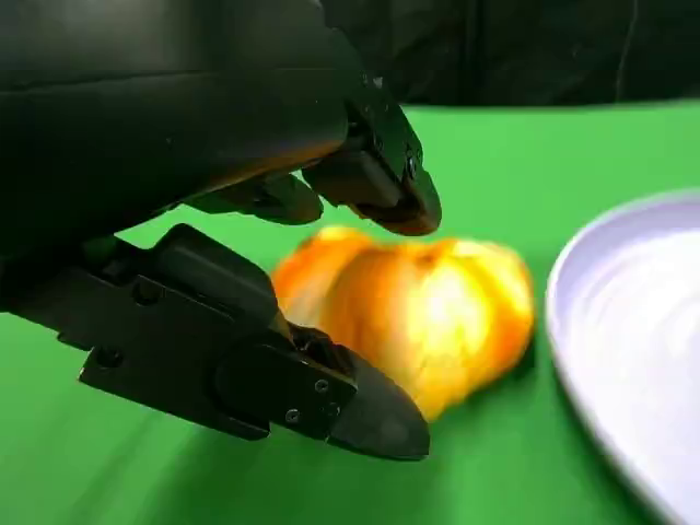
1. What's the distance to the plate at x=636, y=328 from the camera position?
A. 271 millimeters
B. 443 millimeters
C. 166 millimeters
C
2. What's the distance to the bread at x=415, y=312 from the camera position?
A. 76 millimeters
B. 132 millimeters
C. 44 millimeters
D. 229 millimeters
B
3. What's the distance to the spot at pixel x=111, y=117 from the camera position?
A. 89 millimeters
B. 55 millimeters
B
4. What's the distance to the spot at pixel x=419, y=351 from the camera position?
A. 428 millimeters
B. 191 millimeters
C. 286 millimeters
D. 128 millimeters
D
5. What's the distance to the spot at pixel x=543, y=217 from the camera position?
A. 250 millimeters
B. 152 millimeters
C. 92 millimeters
A
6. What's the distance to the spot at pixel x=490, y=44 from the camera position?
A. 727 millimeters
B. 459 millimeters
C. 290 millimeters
A
